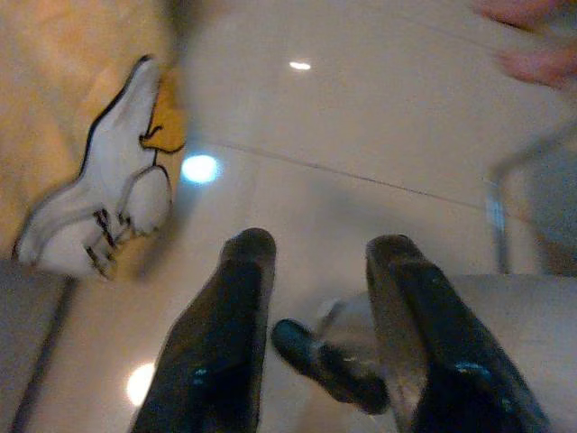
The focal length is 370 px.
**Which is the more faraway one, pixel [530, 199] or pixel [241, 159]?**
Pixel [530, 199]

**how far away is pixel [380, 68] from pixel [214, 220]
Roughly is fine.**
0.57 m

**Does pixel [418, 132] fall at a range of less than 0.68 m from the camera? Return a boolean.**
False

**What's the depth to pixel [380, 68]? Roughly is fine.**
0.91 m

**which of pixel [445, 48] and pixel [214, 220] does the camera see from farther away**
Pixel [445, 48]

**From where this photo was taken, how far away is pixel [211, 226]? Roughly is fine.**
0.69 m

